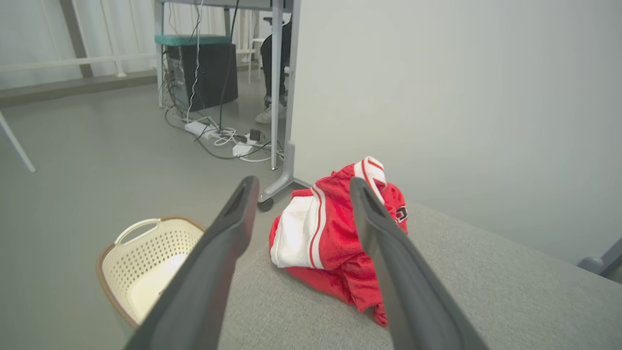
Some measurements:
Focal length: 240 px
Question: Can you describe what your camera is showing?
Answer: My gripper's two dark fingers are pointed at a crumpled red and white garment on a grey floor, with a cream basket to the left, a pale panel behind, and cables and a dark box in the background.

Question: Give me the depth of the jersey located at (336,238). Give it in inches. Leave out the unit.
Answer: 10

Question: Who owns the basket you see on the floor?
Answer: Can't tell from the photo.

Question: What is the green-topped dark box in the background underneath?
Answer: It is under a desk or table.

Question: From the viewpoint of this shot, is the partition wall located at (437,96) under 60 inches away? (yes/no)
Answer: Yes.

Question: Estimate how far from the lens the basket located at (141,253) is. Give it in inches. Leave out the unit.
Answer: 26

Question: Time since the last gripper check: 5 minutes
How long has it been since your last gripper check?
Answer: It has been 5 minutes since my last gripper check.

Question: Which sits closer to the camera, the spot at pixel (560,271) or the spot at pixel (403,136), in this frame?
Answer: spot at pixel (560,271)

